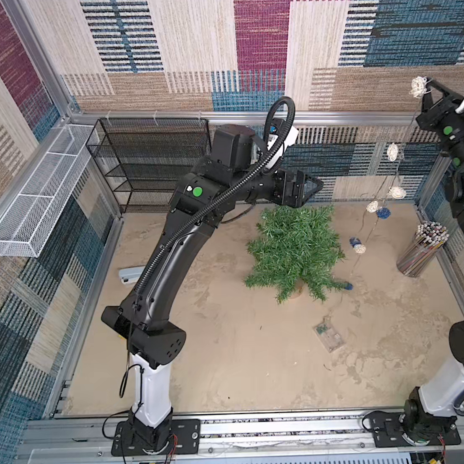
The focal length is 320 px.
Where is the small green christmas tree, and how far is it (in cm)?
(288, 255), 71.5 cm
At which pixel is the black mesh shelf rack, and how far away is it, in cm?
(140, 159), 110.3 cm
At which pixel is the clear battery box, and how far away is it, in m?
(325, 330), 0.907 m
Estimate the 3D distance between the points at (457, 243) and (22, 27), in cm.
137.2
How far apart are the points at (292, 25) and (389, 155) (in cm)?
41.3
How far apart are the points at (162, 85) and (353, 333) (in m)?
0.89
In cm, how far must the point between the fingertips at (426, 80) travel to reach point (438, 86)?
3.8
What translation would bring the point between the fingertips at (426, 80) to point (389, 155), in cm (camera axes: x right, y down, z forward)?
-5.3, 13.5, 5.1
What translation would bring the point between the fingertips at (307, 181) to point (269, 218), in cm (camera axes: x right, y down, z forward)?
-7.4, 7.0, 12.5
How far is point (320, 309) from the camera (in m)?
0.95
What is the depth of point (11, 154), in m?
0.75
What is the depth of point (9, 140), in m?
0.74
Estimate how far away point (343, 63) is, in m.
0.87
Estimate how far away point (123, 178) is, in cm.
114.7
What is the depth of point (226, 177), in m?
0.50
